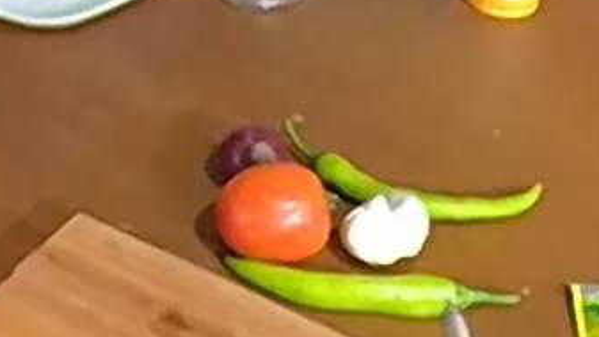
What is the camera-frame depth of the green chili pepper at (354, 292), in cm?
57.9
